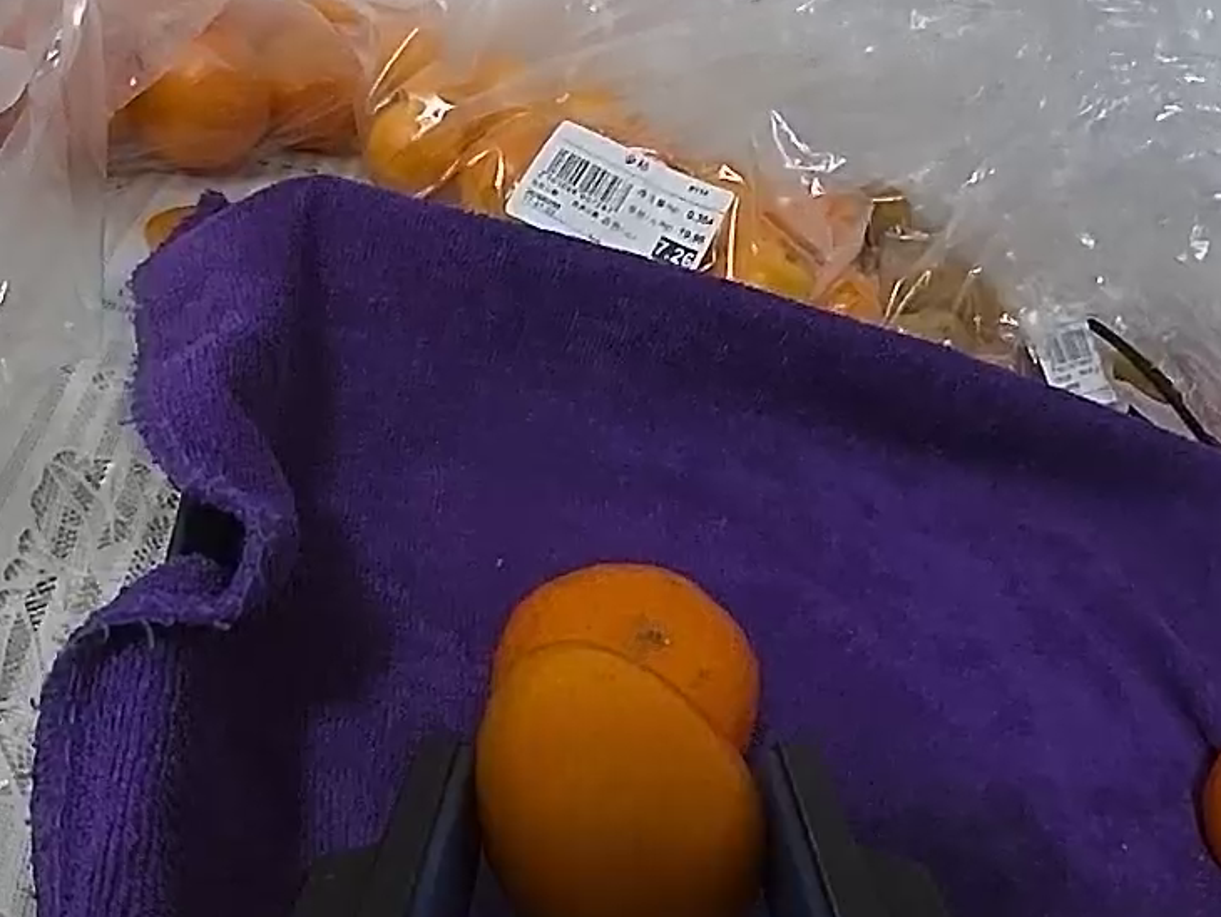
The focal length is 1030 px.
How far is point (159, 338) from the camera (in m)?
0.167
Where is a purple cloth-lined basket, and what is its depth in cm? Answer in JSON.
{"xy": [1017, 603], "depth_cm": 25.0}
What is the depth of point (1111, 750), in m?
0.221
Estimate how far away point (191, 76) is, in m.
0.248
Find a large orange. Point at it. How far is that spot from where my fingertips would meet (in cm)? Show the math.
Where the fingertips would meet: pixel (612, 774), depth ≈ 13.1 cm
Large orange: pixel (636, 611), depth ≈ 15.3 cm
Forward = object depth - fingertip depth = 15.3 - 13.1 = 2.2 cm
Right of the fingertips ≈ 0.3 cm
Down from the fingertips ≈ -1.9 cm
Total distance = √(forward² + right² + down²) = √(2.2² + 0.3² + (-1.9)²) = 2.9 cm
